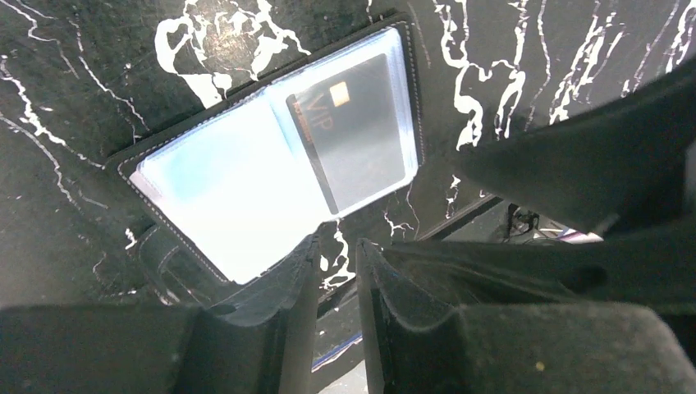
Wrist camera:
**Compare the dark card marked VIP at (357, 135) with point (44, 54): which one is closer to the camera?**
point (44, 54)

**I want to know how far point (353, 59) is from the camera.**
16.7 cm

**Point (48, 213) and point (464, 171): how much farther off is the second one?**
3.8 cm

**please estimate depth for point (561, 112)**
30.4 cm

